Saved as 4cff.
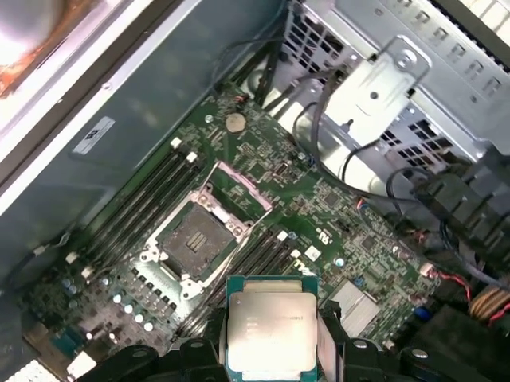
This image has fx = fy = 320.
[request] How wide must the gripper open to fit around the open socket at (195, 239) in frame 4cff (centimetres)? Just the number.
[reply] 7.6
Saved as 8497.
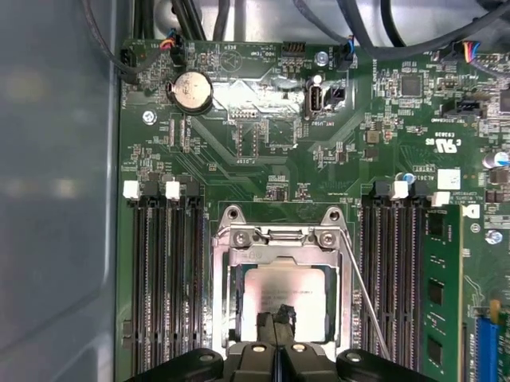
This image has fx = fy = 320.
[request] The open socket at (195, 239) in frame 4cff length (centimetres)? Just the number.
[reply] 12.0
